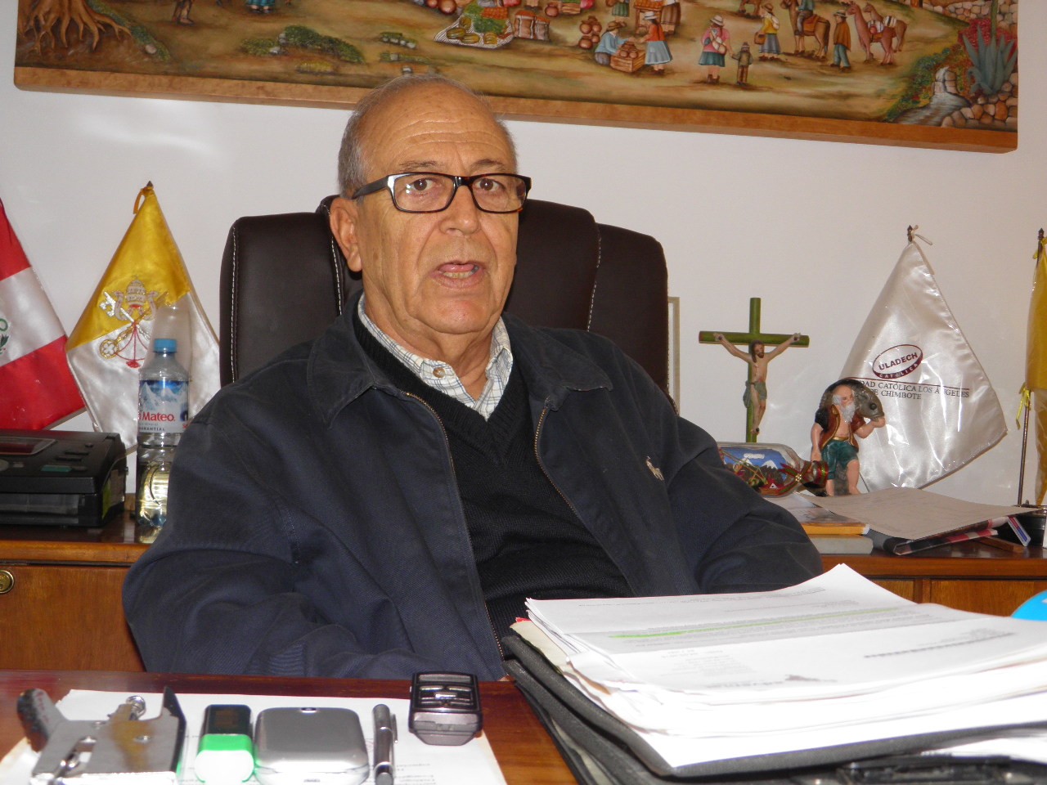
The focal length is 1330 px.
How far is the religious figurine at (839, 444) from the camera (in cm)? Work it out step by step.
Opposite edges: (865, 385), (825, 492)
True size ≈ 16.3 cm
Apparent size = sqrt((865 - 825)^2 + (492 - 385)^2) = 114 px
Depth = focal length * true size / apparent size = 1330 * 16.3 / 114 = 190.2 cm
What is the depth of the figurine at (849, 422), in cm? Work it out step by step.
Opposite edges: (867, 386), (826, 494)
True size ≈ 16.4 cm
Apparent size = sqrt((867 - 826)^2 + (494 - 386)^2) = 116 px
Depth = focal length * true size / apparent size = 1330 * 16.4 / 116 = 188.0 cm
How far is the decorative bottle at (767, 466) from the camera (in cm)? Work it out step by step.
Opposite edges: (725, 464), (828, 469)
True size ≈ 14.5 cm
Apparent size = sqrt((828 - 725)^2 + (469 - 464)^2) = 103 px
Depth = focal length * true size / apparent size = 1330 * 14.5 / 103 = 187.2 cm
